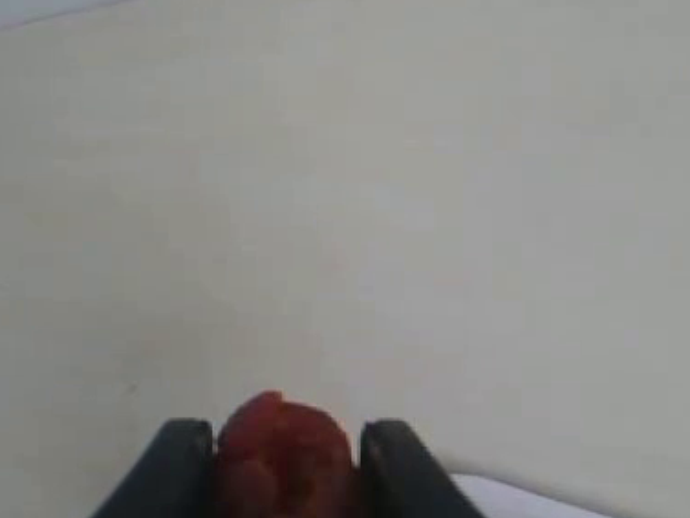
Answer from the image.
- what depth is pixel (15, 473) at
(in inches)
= 19.2
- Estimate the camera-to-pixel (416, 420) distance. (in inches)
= 13.0
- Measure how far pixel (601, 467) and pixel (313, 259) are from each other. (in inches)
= 5.9
